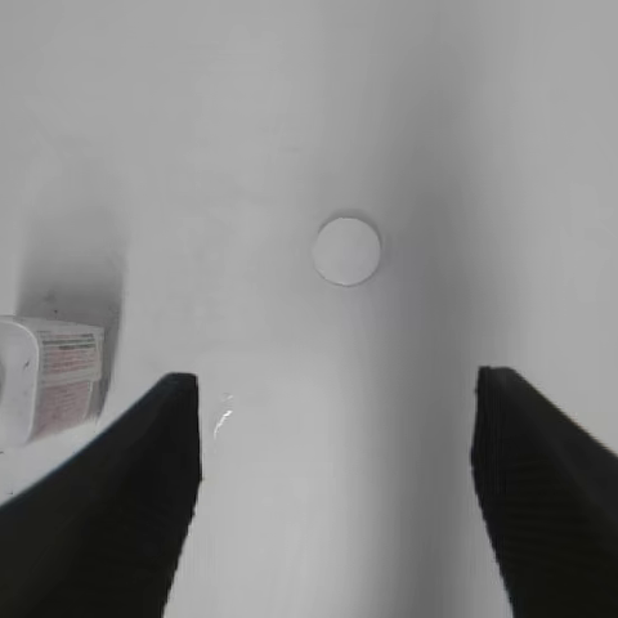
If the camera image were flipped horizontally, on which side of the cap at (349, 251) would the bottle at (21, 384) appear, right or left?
right
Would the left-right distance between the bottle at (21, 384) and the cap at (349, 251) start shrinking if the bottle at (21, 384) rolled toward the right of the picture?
yes
